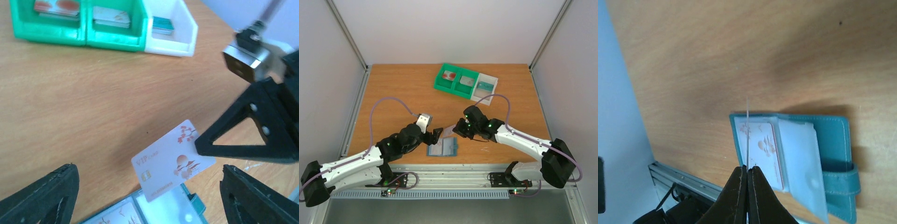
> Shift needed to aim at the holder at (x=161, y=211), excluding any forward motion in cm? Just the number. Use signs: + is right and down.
[+1.5, +14.4]
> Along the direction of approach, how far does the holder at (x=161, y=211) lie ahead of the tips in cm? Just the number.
8.1
